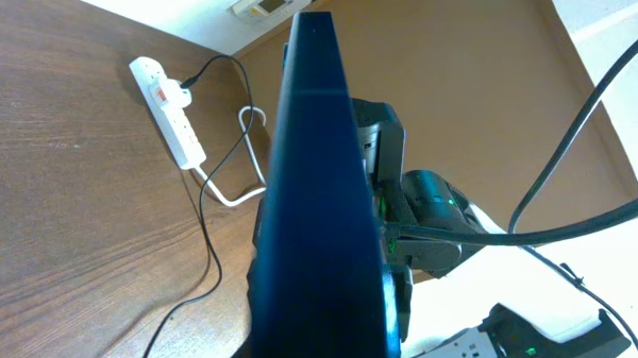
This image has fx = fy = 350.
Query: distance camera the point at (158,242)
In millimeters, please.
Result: Approx. 481 millimeters
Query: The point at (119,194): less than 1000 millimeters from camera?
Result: Yes
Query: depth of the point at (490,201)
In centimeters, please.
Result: Approx. 89.4 centimeters
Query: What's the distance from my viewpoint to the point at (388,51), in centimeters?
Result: Approx. 92.1 centimeters
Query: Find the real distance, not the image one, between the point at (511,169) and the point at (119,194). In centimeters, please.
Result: Approx. 86.4 centimeters
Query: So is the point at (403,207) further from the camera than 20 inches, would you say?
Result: No
